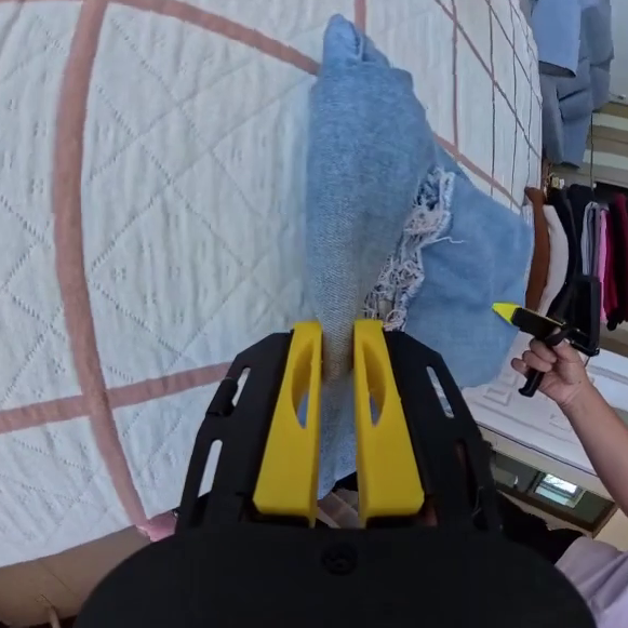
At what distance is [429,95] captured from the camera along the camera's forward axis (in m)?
0.30

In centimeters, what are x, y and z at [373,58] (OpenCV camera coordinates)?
(3.8, -17.2, 16.0)

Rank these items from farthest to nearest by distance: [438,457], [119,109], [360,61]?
[360,61] → [119,109] → [438,457]

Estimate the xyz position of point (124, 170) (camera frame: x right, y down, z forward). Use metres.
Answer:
(-0.097, -0.074, 0.129)

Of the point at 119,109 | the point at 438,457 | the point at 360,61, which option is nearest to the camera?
the point at 438,457

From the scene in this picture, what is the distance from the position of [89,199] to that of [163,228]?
0.04 metres

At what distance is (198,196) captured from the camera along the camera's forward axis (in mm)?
161

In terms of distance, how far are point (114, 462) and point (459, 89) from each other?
0.58 metres

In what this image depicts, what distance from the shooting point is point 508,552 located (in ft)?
0.13

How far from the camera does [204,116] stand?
0.15 m

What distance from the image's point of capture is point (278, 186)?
0.644 feet

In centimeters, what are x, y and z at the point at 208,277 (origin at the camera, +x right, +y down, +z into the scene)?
(-6.5, -2.3, 17.9)

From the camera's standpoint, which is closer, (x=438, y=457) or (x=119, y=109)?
(x=438, y=457)

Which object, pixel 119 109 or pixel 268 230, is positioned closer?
pixel 119 109

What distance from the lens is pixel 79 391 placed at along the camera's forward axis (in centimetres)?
13.6

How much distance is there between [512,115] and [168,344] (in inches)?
33.82

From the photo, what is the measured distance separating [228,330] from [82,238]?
0.11 metres

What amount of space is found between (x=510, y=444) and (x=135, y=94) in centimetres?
376.3

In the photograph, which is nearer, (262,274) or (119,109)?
(119,109)

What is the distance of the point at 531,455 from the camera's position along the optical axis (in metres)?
2.55

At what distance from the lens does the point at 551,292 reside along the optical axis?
74.7 centimetres

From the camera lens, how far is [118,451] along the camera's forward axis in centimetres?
16.0
